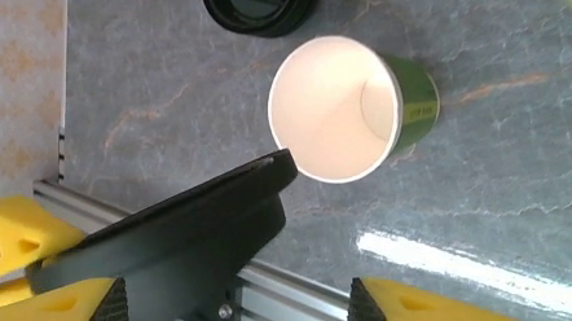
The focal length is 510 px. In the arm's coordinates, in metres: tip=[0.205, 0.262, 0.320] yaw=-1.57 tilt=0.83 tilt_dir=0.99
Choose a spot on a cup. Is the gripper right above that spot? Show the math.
Cup: at (350, 106)
Going straight down, the gripper lands at: (561, 151)
Offset right in the picture: about -0.138 m
Offset up in the picture: about 0.026 m
Picture right, in the arm's axes = (cos(yaw), sin(yaw)) = (cos(-1.57), sin(-1.57)) = (0.001, -1.000)
Picture up, in the arm's axes = (-sin(yaw), cos(yaw)) = (1.000, 0.001)
Move = offset right * picture right + offset up * picture up = -0.138 * (0.001, -1.000) + 0.026 * (1.000, 0.001) = (0.026, 0.138) m
New position = tip + move = (0.205, 0.262) + (0.026, 0.138) = (0.231, 0.400) m
Distance to move = sqrt(0.026^2 + 0.138^2) = 0.140 m
Lined up (within 0.02 m)? 0.140 >= 0.02, so no
